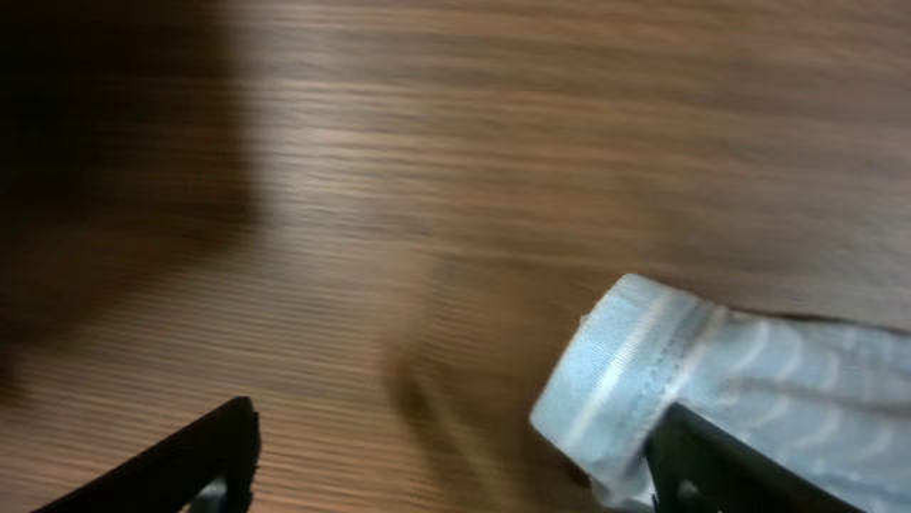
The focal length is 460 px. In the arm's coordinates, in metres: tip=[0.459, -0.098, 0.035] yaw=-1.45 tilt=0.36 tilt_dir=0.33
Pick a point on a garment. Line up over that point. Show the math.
Garment: at (799, 384)
Going straight down, the gripper lands at: (464, 354)
Gap right in the image ≈ 0.095 m
Gap up in the image ≈ -0.004 m
Image right, in the arm's axes = (cos(yaw), sin(yaw)) = (cos(-1.45), sin(-1.45)) = (0.121, -0.993)
Image up, in the arm's axes = (-sin(yaw), cos(yaw)) = (0.993, 0.121)
Move = gap right × image right + gap up × image up = 0.095 × (0.121, -0.993) + (-0.004) × (0.993, 0.121) = (0.008, -0.095) m
Goal = tip + move = (0.459, -0.098) + (0.008, -0.095) = (0.467, -0.193) m
Length of the move = √(0.008² + (-0.095)²) = 0.095 m
Lined up to begin with (within 0.02 m)? 0.095 ≥ 0.02, so no
